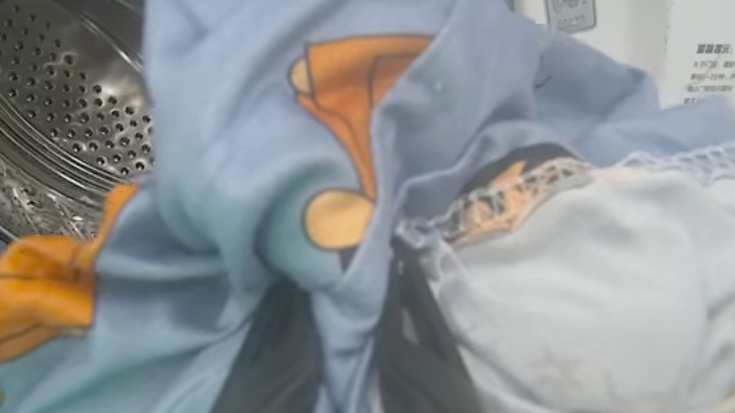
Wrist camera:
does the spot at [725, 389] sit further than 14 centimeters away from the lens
no
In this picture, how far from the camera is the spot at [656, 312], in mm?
About 87 millimeters.
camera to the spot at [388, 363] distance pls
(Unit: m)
Its depth is about 0.080 meters.
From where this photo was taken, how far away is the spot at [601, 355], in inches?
Depth: 3.4 inches.
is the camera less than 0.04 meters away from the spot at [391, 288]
no
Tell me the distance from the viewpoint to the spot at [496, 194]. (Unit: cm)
Depth: 9.6 centimeters.
